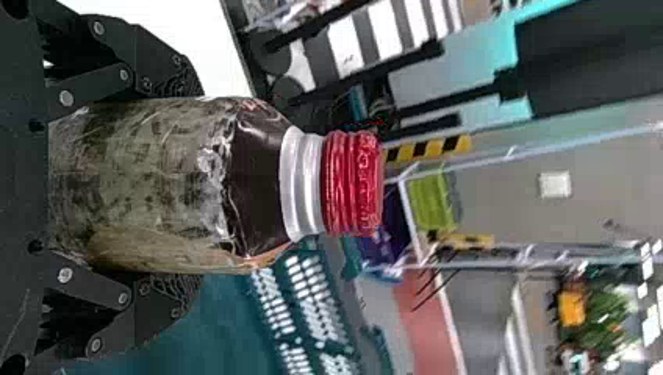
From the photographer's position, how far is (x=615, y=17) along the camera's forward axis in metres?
0.942

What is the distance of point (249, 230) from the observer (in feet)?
0.395

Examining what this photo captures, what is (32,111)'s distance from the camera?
85mm

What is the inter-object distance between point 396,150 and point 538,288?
6.414ft

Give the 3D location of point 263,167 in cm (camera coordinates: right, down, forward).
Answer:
(-2.4, -0.6, 12.0)

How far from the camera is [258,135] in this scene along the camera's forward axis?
12.2cm

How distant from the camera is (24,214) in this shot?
0.082 meters

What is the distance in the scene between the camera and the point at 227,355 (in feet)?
1.798

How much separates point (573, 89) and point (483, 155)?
0.823 meters

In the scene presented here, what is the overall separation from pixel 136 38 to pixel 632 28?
1229 mm

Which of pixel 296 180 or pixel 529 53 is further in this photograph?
pixel 529 53

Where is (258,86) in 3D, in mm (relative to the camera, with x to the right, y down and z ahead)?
(-385, -526, 1787)

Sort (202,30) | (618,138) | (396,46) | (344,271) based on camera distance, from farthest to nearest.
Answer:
1. (396,46)
2. (618,138)
3. (202,30)
4. (344,271)

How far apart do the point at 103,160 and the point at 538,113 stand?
1343mm

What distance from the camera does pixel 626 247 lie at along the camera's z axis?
66.70 inches

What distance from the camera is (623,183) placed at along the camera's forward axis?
1645 mm

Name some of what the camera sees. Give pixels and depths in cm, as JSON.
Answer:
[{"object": "red-capped bottle", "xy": [147, 188], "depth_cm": 11.8}, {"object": "red cap", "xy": [352, 183], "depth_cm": 12.5}]

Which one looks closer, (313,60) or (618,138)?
(618,138)
